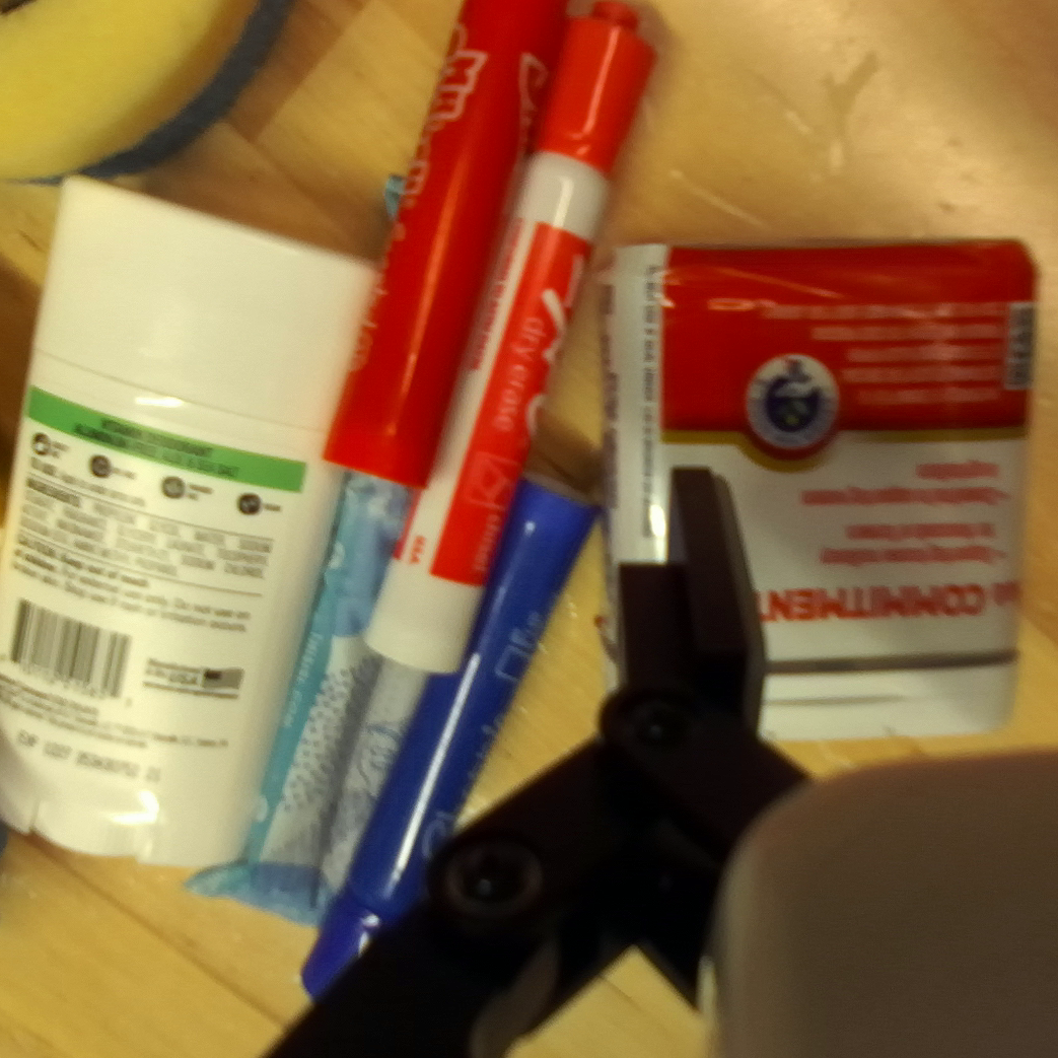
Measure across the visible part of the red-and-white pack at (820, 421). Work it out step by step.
Real size: about 8.0 cm
Edges: (820, 247), (820, 737)
Apparent size = 737 - 247 = 490 px
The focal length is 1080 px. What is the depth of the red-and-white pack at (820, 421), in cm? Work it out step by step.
Depth = focal length * real size / apparent size = 1080 * 8.0 / 490 = 17.6 cm
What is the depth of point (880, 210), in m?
0.206
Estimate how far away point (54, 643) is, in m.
0.186
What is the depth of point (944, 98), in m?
0.203
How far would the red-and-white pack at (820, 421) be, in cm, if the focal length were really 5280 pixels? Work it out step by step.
Depth = focal length * real size / apparent size = 5280 * 8.0 / 490 = 86.2 cm
